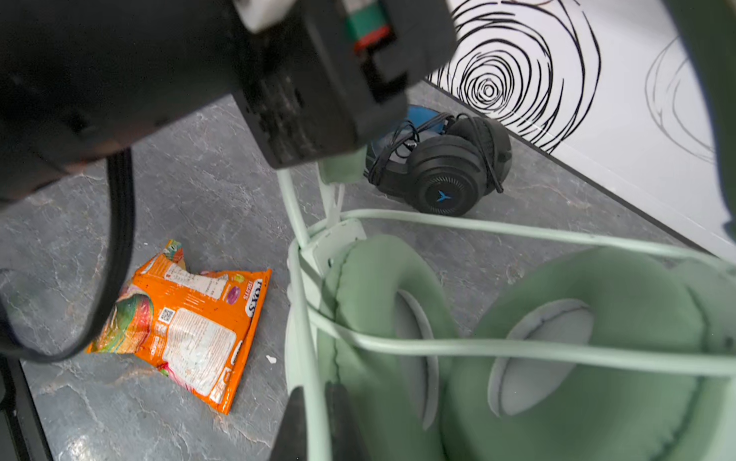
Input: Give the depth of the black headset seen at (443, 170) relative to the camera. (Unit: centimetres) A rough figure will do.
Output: The depth is 41 cm.
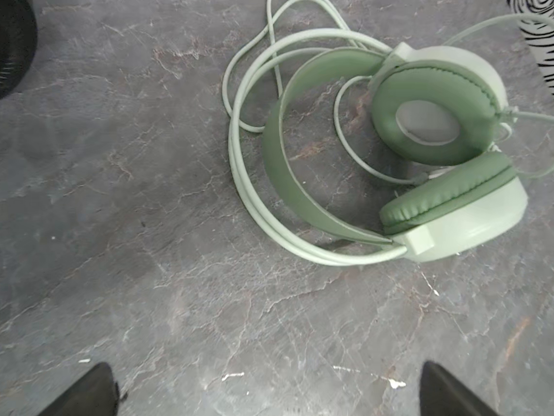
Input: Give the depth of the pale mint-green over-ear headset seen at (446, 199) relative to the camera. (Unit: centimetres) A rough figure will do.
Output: The depth is 22 cm.
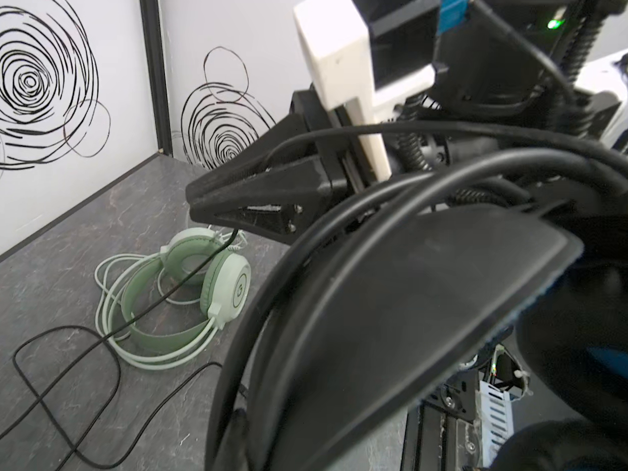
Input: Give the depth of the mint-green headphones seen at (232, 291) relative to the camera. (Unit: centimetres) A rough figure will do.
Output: The depth is 50 cm.
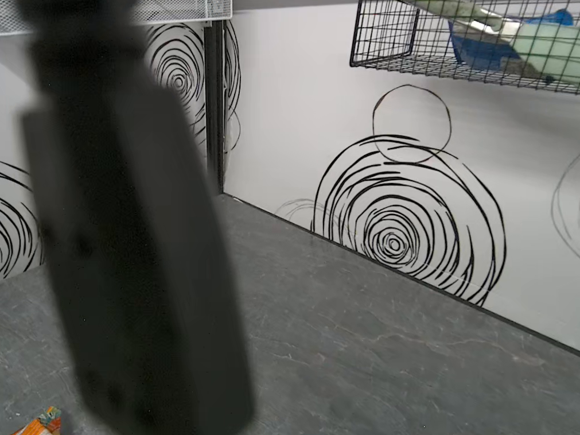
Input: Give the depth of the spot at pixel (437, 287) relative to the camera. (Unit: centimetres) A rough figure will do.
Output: The depth is 71 cm.
